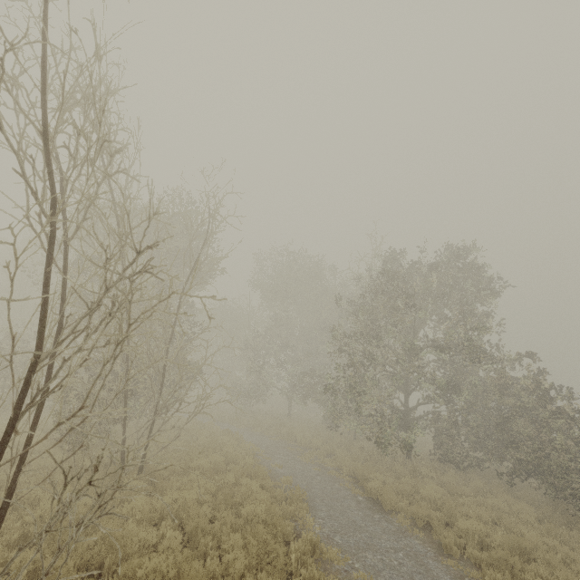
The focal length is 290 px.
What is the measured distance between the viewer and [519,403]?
1280 centimetres

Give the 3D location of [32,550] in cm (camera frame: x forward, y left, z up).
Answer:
(515, 458, -463)

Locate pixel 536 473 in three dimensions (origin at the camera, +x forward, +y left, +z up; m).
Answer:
(12.46, -10.57, -7.89)

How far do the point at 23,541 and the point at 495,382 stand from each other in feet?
56.8

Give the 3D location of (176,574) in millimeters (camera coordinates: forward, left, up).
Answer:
(4863, 1907, -4764)

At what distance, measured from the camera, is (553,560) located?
7113 mm

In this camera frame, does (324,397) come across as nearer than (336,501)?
No

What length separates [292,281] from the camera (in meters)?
27.6

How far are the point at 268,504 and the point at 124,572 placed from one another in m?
3.70

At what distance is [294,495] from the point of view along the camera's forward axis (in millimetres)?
9250

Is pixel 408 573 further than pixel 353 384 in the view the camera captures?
No

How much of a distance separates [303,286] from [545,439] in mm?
18109

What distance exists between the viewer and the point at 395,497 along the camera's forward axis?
9.90 metres

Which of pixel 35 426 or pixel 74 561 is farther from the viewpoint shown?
pixel 74 561

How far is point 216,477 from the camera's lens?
9.84 metres

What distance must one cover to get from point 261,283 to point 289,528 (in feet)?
73.7

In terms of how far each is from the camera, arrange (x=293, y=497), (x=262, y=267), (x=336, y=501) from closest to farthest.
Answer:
(x=293, y=497)
(x=336, y=501)
(x=262, y=267)

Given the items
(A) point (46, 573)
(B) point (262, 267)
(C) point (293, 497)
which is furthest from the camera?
(B) point (262, 267)

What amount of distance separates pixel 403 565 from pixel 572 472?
929 centimetres

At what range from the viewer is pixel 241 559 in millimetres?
5551

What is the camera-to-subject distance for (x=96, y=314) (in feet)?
46.5

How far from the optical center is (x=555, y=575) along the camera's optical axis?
6.88 metres

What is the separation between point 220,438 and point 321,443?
284 inches
